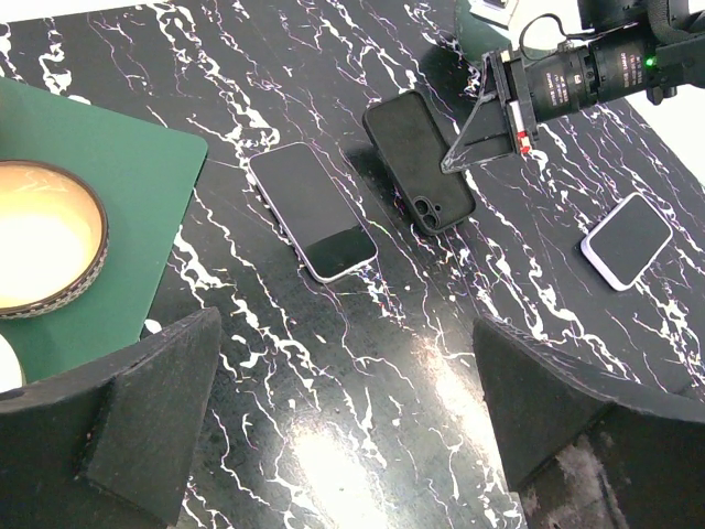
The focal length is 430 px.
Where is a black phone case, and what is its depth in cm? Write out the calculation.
Position in the image: (438, 198)
Edges: (387, 100), (452, 225)
Size in pixels = sqrt((452 - 387)**2 + (225 - 100)**2) = 141 px
Physical size ~ 15.2 cm
Depth = focal length * physical size / size in pixels = 430 * 15.2 / 141 = 46.4 cm
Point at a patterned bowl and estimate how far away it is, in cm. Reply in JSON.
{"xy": [52, 214], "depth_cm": 31.5}
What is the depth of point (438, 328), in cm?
41.3
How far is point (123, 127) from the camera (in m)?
0.396
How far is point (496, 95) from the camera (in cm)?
41.0
